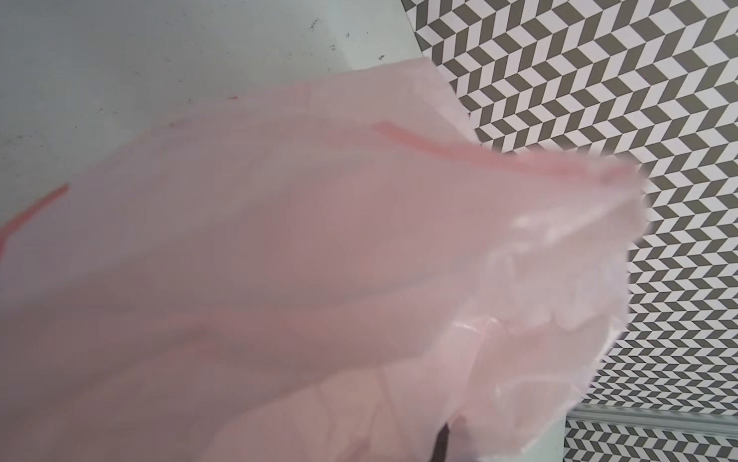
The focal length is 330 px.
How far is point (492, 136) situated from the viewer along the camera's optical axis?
19.69 inches

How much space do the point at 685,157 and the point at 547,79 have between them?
0.699 feet

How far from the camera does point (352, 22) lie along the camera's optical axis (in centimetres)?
38.0

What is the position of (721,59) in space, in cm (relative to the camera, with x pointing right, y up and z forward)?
(40.0, 18.8, 31.4)

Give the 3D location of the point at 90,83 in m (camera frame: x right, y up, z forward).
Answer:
(-0.139, 0.071, 0.213)

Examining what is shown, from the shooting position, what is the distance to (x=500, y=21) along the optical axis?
411 millimetres

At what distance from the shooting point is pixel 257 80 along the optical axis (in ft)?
0.934

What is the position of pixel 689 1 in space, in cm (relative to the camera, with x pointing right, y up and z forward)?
(34.5, 23.6, 30.8)

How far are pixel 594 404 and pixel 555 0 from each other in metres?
0.847

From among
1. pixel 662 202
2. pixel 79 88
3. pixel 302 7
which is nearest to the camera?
pixel 79 88

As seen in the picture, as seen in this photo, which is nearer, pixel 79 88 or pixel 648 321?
pixel 79 88

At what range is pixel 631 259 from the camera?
49.9 centimetres

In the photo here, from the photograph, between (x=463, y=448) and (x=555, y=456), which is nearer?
(x=463, y=448)

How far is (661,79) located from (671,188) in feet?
0.498

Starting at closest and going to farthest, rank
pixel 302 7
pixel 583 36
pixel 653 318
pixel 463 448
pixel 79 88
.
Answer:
pixel 463 448 < pixel 79 88 < pixel 302 7 < pixel 583 36 < pixel 653 318

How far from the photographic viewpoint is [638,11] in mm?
335

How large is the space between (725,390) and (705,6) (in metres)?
0.691

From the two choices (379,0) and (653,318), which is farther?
(653,318)

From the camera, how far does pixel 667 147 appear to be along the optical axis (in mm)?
386

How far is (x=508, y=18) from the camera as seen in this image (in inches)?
15.95

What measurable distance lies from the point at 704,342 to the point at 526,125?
0.522m

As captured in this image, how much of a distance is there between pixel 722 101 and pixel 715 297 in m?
0.325

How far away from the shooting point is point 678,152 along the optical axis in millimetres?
382
